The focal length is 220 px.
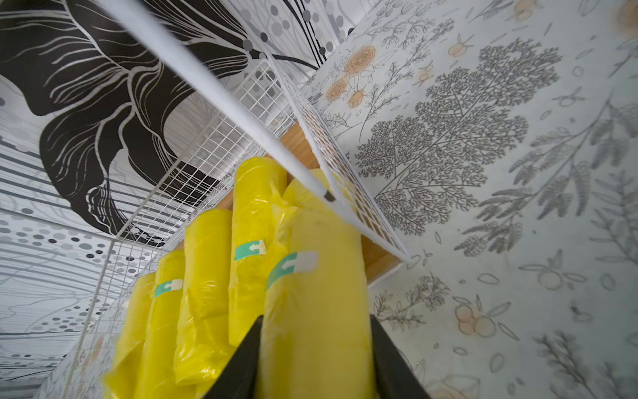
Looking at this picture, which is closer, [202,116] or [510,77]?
[510,77]

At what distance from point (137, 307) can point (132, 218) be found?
0.598 ft

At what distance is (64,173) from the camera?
31.3 cm

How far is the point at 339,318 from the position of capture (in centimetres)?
7.4

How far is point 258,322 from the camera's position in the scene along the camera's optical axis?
88 mm

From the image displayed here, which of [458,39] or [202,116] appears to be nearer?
[458,39]

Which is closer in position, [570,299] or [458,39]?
[570,299]

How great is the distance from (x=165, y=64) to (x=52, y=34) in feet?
0.326

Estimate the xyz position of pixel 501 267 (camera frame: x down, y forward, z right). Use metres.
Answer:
(0.034, 0.118, 0.099)

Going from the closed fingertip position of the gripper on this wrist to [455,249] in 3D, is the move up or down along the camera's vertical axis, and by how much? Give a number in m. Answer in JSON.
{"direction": "up", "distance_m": 0.023}

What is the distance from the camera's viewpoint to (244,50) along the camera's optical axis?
29.8cm

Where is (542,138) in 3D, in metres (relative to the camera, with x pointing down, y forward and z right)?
(-0.033, 0.128, 0.131)

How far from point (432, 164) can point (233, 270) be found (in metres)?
0.159

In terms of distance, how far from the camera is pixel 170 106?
308 millimetres

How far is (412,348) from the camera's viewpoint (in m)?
0.128

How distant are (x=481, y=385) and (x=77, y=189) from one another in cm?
50.0

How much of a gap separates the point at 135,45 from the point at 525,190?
390 millimetres

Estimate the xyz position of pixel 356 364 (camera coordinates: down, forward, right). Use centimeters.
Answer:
(4.7, 6.9, 1.2)

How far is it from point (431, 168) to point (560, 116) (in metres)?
0.070

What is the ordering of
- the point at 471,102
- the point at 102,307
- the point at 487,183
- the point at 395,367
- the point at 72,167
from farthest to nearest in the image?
the point at 102,307, the point at 72,167, the point at 471,102, the point at 487,183, the point at 395,367

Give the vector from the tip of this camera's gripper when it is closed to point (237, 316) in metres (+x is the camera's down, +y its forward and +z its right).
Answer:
(0.019, 0.047, -0.051)

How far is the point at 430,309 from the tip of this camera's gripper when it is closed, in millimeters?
75

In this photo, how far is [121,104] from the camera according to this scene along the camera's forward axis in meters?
0.288

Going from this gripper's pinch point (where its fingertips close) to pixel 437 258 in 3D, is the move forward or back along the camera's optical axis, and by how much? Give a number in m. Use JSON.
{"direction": "forward", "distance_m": 0.042}

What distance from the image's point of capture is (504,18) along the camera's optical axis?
0.560 feet

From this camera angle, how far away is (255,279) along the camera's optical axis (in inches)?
5.79

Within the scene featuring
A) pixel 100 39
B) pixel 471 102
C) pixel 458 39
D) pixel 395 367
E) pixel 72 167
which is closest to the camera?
pixel 395 367
